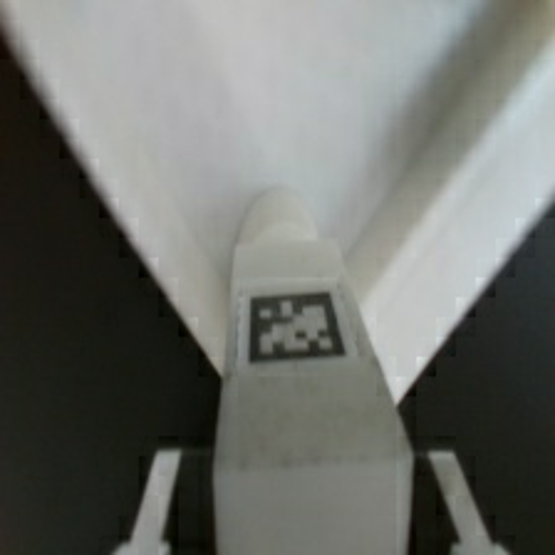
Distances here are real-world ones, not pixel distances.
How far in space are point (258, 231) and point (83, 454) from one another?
9.6cm

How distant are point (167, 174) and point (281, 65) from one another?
0.047 metres

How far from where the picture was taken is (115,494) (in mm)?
170

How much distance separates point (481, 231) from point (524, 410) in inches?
3.20

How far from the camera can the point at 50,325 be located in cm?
15.2

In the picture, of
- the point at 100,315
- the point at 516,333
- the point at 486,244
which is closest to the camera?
the point at 486,244

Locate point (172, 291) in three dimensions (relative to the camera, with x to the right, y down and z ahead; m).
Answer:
(-0.035, 0.003, 0.126)

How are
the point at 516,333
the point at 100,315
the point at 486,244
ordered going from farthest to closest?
the point at 516,333 > the point at 100,315 > the point at 486,244

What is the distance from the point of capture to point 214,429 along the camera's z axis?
0.168 m

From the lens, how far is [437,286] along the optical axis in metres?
0.134

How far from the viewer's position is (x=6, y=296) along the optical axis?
14.8 centimetres

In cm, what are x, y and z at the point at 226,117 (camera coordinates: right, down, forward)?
(-2.0, -3.2, 14.2)

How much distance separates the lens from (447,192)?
0.128 m

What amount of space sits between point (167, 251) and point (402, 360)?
0.274 ft

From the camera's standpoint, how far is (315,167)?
149 millimetres

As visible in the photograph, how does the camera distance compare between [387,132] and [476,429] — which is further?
[476,429]

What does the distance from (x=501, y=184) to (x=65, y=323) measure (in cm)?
16.0

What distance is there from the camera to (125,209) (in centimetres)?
11.9

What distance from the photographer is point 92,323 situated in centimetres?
15.3

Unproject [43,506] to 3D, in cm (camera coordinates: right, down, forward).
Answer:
(-10.2, 5.6, 16.8)

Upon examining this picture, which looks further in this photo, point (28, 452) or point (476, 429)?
point (476, 429)

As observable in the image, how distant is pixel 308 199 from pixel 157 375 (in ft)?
0.241

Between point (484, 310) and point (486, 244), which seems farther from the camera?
point (484, 310)
